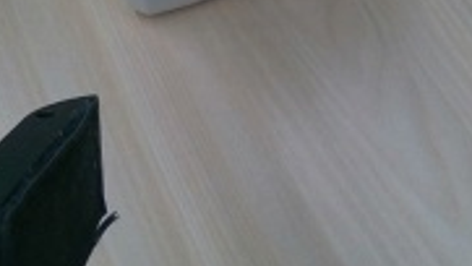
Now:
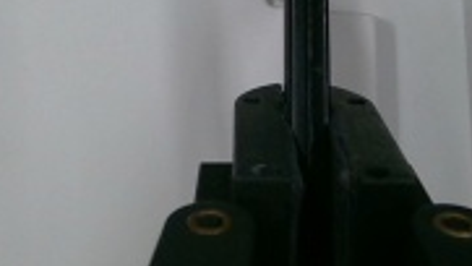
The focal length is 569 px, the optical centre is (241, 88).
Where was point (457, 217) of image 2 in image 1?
on the gripper
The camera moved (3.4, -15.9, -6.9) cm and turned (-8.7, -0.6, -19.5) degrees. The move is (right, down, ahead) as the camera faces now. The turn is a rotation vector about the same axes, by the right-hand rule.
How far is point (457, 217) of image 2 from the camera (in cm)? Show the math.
Match in image 1: it moves with the camera, so can't triangulate
Depth ≈ 7.3 cm
